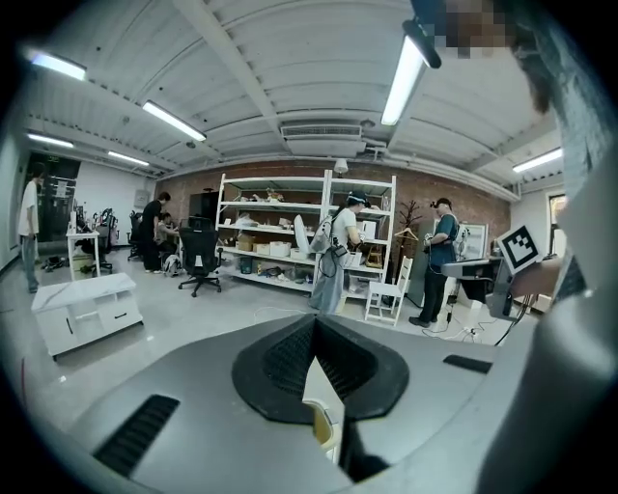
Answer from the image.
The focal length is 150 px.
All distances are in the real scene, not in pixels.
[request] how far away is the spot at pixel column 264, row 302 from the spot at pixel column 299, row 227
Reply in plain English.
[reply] Looks like 1.13 m.
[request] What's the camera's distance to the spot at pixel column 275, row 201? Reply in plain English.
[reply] I'd estimate 2.23 m.
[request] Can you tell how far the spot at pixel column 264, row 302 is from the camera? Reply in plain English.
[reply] Around 1.86 m.
